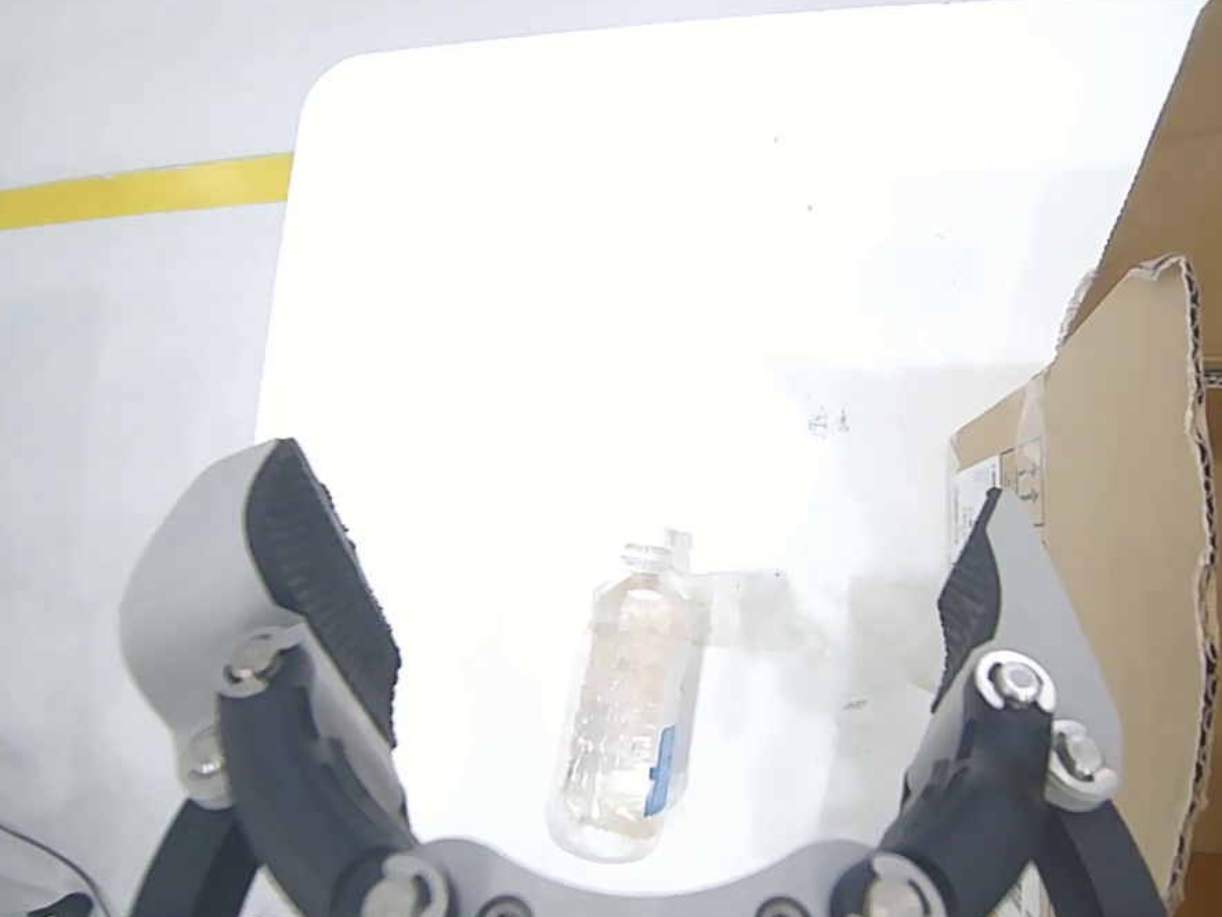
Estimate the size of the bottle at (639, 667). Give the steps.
True span ≈ 20.9 cm
Edge pixels: (597, 861), (670, 530)
Apparent span = √((670 − 597)² + (861 − 530)²) = 339 px
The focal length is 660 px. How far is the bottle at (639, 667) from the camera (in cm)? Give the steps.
Distance = focal length × true span ÷ apparent span = 660 × 20.9 ÷ 339 = 40.7 cm
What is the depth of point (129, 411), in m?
1.245
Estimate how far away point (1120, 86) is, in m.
0.389
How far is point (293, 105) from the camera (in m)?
1.245
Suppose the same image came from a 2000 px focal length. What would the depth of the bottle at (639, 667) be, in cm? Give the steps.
Distance = focal length × true span ÷ apparent span = 2000 × 20.9 ÷ 339 = 123.3 cm
